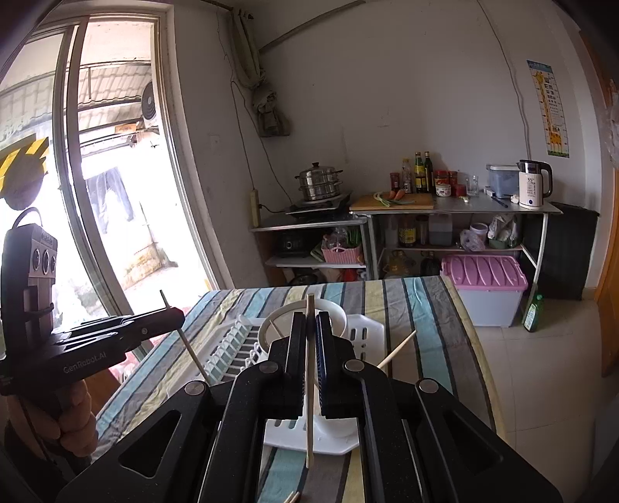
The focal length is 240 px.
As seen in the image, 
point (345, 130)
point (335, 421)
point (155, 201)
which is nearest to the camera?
point (335, 421)

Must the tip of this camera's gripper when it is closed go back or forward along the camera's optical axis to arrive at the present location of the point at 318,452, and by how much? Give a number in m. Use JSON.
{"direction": "forward", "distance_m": 0.102}

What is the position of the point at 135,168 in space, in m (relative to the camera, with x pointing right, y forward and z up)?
(-2.122, 2.205, 1.123)

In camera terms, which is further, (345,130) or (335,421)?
(345,130)

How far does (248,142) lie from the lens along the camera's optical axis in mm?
1407

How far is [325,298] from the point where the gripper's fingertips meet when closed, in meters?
0.46

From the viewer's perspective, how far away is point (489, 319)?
3.439ft

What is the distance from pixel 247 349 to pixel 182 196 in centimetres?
105.4

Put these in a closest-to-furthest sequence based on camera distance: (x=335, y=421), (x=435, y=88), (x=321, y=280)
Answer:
(x=335, y=421), (x=435, y=88), (x=321, y=280)

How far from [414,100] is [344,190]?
795 millimetres

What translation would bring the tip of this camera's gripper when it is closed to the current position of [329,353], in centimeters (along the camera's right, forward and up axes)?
(0.7, -4.2, 0.0)

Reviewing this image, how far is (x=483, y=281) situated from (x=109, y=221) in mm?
3237

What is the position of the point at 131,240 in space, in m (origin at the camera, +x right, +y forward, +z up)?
(-2.637, 2.854, 0.284)

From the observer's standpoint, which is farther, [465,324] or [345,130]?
[345,130]

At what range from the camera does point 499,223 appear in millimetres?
1061

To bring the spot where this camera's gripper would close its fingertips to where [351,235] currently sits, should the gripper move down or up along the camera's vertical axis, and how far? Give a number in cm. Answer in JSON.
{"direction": "up", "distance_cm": 17.3}

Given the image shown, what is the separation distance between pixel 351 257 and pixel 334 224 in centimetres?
21.6

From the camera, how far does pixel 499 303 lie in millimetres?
967

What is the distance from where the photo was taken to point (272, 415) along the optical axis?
6.5 centimetres

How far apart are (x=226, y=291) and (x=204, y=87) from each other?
3.903ft

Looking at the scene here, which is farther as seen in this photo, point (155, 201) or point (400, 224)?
point (155, 201)

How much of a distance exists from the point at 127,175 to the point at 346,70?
259.0 cm

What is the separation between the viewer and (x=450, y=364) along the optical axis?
315mm

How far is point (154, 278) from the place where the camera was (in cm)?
308.6

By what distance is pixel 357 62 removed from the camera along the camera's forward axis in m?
1.16

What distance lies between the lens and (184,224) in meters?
1.26

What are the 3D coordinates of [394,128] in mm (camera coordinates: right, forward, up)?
(549, 1281, 835)
